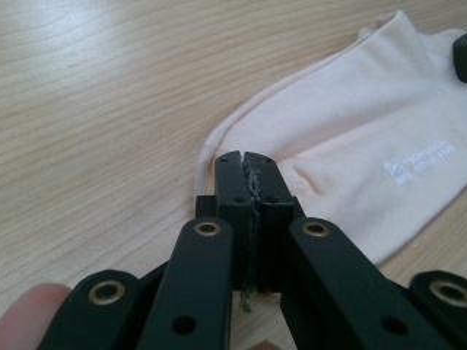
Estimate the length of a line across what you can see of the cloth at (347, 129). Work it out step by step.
Physical size ≈ 8.7 cm
Edge pixels: (297, 74), (429, 219)
Apparent size = √((429 - 297)² + (219 - 74)²) = 196 px
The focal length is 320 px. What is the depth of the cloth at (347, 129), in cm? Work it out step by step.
Distance = focal length · physical size / apparent size = 320 · 8.7 / 196 = 14.2 cm
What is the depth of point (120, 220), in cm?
10.9
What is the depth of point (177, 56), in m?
0.156
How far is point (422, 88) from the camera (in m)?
0.165
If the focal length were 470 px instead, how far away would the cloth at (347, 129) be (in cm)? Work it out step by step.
Distance = focal length · physical size / apparent size = 470 · 8.7 / 196 = 20.9 cm
